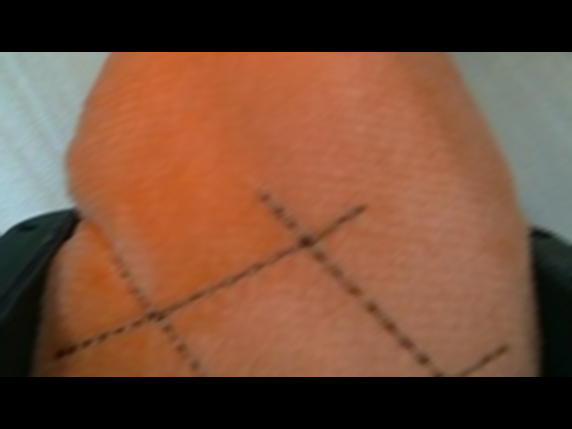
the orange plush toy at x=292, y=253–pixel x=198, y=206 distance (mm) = 11
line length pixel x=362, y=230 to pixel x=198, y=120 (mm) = 21
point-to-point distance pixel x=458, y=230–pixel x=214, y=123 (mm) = 29
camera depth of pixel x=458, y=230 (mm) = 64
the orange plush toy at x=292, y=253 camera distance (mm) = 59
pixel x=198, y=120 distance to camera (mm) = 62
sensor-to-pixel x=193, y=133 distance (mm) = 62
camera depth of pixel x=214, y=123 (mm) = 62
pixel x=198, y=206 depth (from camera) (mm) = 60
